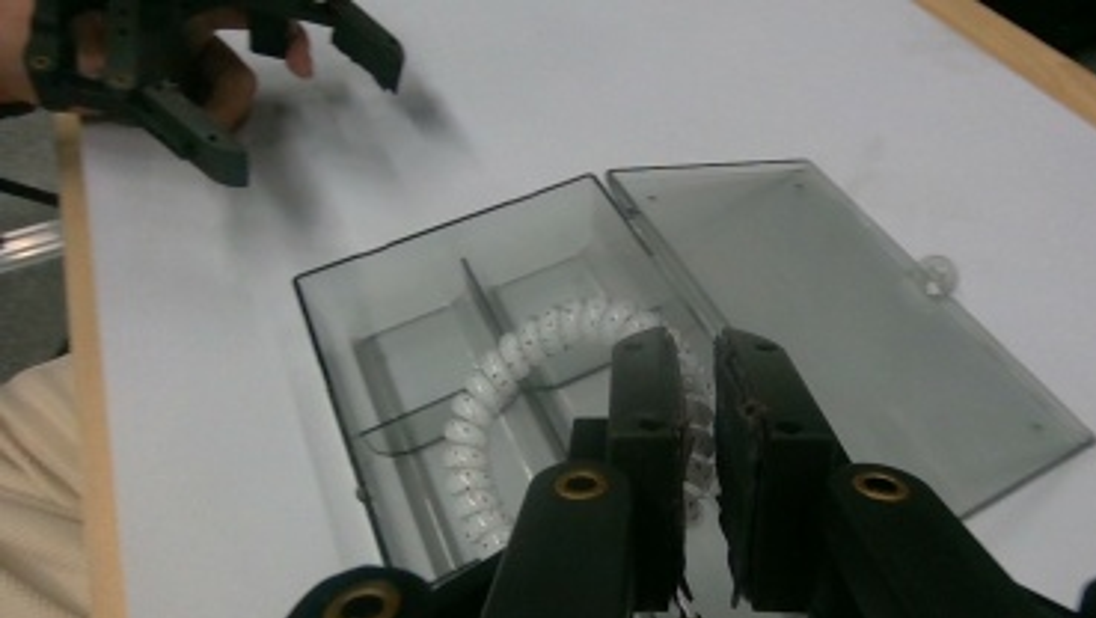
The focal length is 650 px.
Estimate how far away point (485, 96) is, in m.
0.366
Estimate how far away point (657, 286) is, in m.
0.253
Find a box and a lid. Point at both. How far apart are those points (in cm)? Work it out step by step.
Box: at (402, 349), depth ≈ 26.8 cm
Lid: at (830, 298), depth ≈ 28.8 cm
Offset in the image plane ≈ 18.5 cm
Depth offset = 28.8 - 26.8 = 2.0 cm
Straight-line distance = √(offset in the image plane² + depth offset²) = √(18.5² + 2.0²) = 18.6 cm
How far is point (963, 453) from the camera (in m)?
0.247
